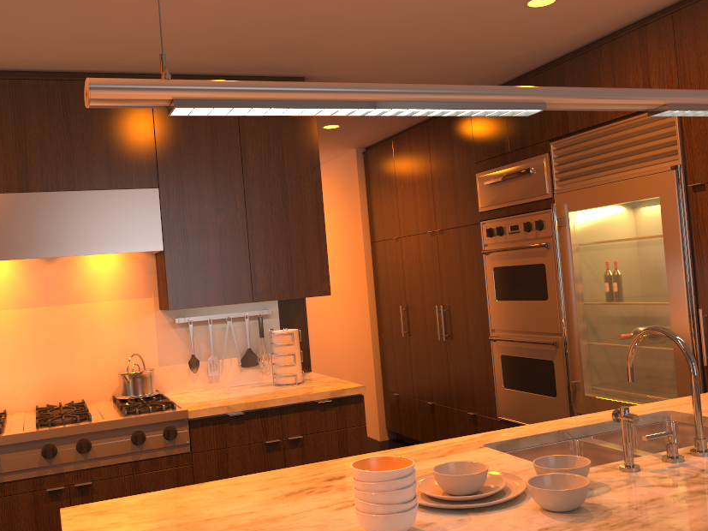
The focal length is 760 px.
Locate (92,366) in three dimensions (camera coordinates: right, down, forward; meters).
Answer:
(-1.38, 0.53, 3.96)

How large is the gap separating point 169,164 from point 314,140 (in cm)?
81

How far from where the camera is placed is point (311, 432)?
12.2 ft

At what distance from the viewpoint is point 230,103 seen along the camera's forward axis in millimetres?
1518

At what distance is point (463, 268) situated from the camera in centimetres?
530

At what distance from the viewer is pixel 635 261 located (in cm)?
380

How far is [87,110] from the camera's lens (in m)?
3.71

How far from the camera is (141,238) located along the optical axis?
12.4 ft

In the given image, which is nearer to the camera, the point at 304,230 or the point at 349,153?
the point at 304,230

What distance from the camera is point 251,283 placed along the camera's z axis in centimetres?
400

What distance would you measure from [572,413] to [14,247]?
3097mm

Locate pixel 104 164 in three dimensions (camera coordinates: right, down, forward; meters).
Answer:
(-1.24, -0.50, 3.73)

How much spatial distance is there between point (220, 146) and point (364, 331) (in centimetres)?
321

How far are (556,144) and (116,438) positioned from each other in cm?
279

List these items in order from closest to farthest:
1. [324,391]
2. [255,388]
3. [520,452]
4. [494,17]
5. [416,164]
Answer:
[520,452]
[494,17]
[324,391]
[255,388]
[416,164]

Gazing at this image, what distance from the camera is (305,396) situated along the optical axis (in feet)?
12.1

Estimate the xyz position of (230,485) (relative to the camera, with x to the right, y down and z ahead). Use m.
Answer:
(-0.35, 0.61, 2.12)

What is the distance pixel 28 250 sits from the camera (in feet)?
11.7

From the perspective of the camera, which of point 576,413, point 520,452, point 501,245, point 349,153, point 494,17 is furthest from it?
point 349,153

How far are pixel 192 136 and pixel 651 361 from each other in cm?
257

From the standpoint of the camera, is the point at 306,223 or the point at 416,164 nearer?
the point at 306,223

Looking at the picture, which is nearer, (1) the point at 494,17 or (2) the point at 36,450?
(2) the point at 36,450

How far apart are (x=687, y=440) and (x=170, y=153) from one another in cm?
269
